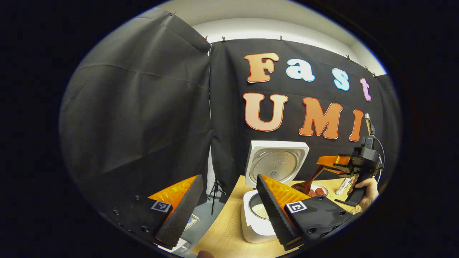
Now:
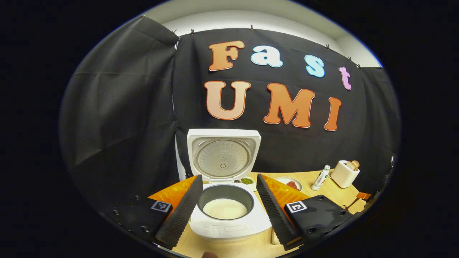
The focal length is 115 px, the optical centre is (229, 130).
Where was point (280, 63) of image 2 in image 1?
[312, 77]
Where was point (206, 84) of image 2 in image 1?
[244, 96]
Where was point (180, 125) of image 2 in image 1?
[216, 134]
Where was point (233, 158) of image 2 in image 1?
[284, 167]
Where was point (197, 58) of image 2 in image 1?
[233, 68]
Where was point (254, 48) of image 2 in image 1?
[288, 62]
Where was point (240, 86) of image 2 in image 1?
[279, 99]
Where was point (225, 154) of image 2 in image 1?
[279, 163]
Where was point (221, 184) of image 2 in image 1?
hidden
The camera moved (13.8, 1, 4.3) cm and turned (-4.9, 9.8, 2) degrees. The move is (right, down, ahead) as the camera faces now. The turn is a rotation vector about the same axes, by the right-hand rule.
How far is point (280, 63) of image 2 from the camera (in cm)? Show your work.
Same point in image 1: (312, 77)
Lens distortion: too large to triangulate
Depth by eye: about 60.0 cm
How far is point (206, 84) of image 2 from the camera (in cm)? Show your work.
Same point in image 1: (244, 96)
Lens distortion: too large to triangulate
Depth by eye: about 76.6 cm
